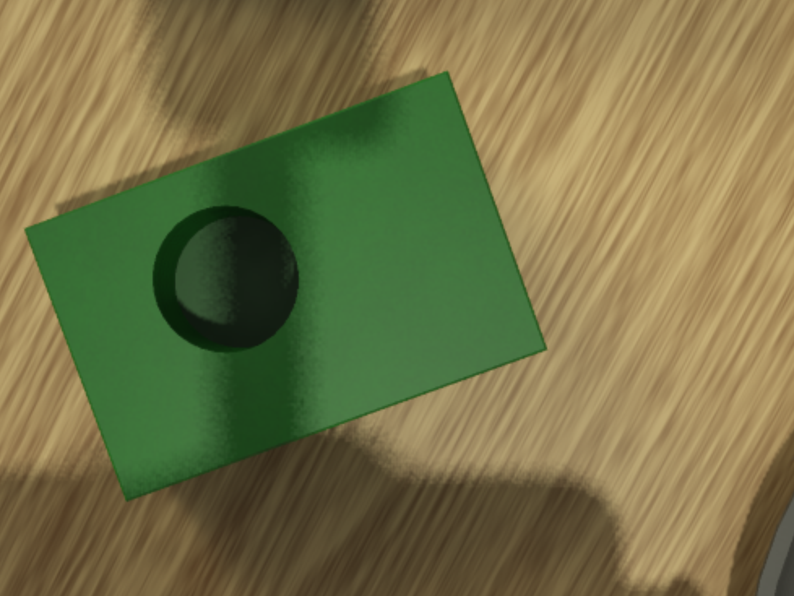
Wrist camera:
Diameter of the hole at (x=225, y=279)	2.5 cm
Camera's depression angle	88°
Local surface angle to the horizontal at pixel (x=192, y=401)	0°
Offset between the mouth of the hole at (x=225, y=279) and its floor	2.2 cm
